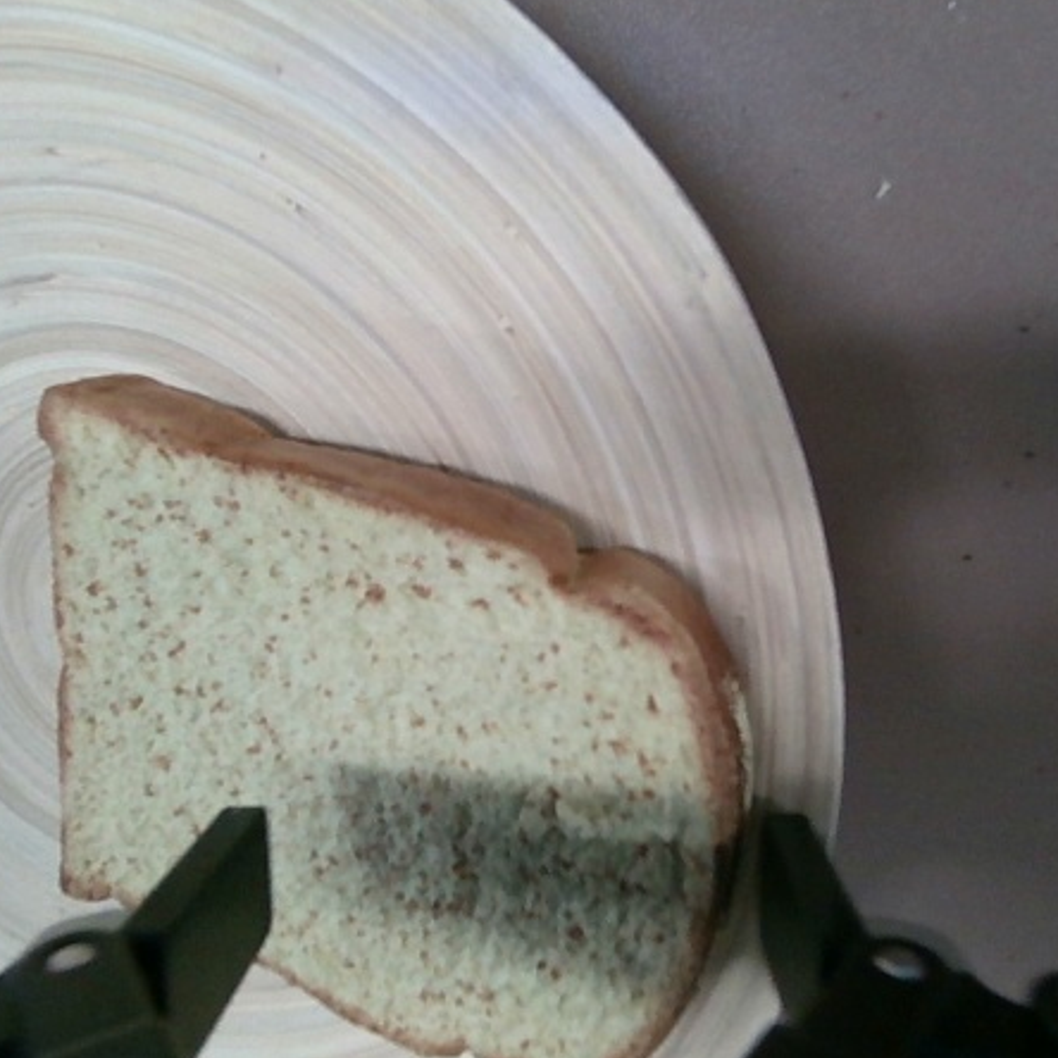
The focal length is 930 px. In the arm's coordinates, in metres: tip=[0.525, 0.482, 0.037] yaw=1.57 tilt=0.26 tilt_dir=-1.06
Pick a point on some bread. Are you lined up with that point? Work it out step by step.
Bread: at (477, 716)
Going straight down, the gripper lands at: (521, 840)
Error right in the image ≈ -0.004 m
Error up in the image ≈ 0.028 m
Image right, in the arm's axes = (cos(yaw), sin(yaw)) = (cos(1.57), sin(1.57)) = (0.001, 1.000)
Image up, in the arm's axes = (-sin(yaw), cos(yaw)) = (-1.000, 0.001)
Move = error right × image right + error up × image up = -0.004 × (0.001, 1.000) + 0.028 × (-1.000, 0.001) = (-0.028, -0.004) m
New position = tip + move = (0.525, 0.482) + (-0.028, -0.004) = (0.497, 0.478) m
Distance to move = √((-0.028)² + (-0.004)²) = 0.028 m
Lined up (within 0.02 m)? 0.028 ≥ 0.02, so no
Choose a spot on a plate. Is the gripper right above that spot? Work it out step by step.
Plate: at (277, 172)
Going straight down, the gripper lands at: (521, 840)
Error right in the image ≈ -0.043 m
Error up in the image ≈ 0.116 m
Image right, in the arm's axes = (cos(yaw), sin(yaw)) = (cos(1.57), sin(1.57)) = (0.001, 1.000)
Image up, in the arm's axes = (-sin(yaw), cos(yaw)) = (-1.000, 0.001)
Move = error right × image right + error up × image up = -0.043 × (0.001, 1.000) + 0.116 × (-1.000, 0.001) = (-0.116, -0.043) m
New position = tip + move = (0.525, 0.482) + (-0.116, -0.043) = (0.409, 0.439) m
Distance to move = √((-0.116)² + (-0.043)²) = 0.124 m
Lined up (within 0.02 m)? 0.124 ≥ 0.02, so no
